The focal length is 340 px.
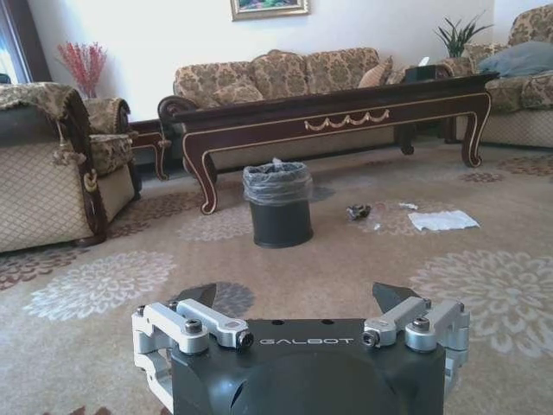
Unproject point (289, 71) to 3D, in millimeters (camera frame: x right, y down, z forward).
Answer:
(116, -1383, 3328)

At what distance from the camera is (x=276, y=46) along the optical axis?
3.53 meters

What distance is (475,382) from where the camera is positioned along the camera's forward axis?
552mm

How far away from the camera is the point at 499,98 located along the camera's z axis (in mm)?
2206

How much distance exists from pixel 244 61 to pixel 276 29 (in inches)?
22.20

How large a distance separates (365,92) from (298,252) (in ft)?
3.15

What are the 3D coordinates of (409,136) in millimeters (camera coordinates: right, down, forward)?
(994, -579, 2575)

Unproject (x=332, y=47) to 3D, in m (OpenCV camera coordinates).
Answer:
(0.580, -1.768, 3.624)

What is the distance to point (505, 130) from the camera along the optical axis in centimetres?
229.0

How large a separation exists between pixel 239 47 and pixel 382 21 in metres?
1.57

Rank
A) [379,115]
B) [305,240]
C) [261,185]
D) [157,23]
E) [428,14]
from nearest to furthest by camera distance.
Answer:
1. [261,185]
2. [305,240]
3. [379,115]
4. [157,23]
5. [428,14]

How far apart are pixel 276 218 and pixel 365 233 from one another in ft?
1.08

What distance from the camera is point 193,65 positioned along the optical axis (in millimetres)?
3178

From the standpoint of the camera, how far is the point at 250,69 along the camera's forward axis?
10.760 ft

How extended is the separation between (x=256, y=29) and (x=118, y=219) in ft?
8.38

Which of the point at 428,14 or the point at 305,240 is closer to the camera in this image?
the point at 305,240

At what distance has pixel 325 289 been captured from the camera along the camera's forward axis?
2.931 ft

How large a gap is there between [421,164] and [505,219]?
3.538 feet

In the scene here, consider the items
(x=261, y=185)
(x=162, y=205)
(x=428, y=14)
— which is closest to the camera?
(x=261, y=185)

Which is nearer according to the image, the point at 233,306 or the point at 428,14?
the point at 233,306

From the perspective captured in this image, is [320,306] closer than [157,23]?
Yes

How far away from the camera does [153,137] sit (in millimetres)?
2743

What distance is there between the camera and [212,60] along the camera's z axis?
345.4 cm
